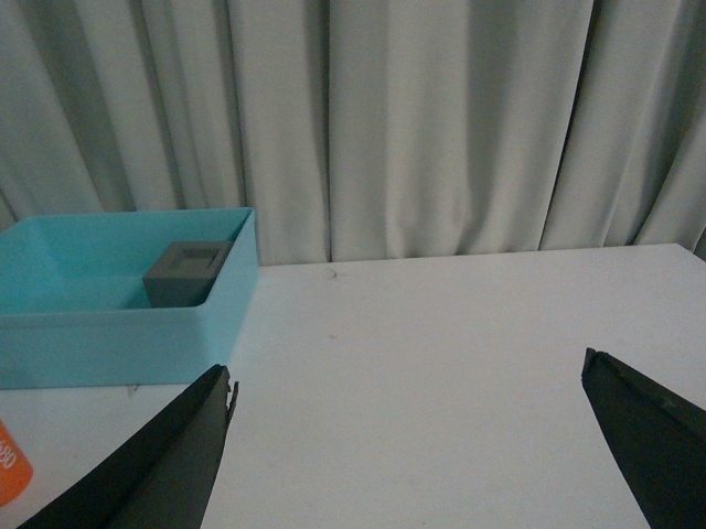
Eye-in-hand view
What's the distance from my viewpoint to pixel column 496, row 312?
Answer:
The camera is 22 in from pixel column 496, row 312.
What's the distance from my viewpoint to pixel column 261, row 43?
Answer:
The camera is 19 in from pixel column 261, row 43.
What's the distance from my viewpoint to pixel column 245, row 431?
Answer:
The camera is 16 in from pixel column 245, row 431.
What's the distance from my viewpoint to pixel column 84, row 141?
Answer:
The camera is 22 in from pixel column 84, row 141.
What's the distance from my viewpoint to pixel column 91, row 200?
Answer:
The camera is 23 in from pixel column 91, row 200.
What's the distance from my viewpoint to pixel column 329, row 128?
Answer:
The camera is 22 in from pixel column 329, row 128.
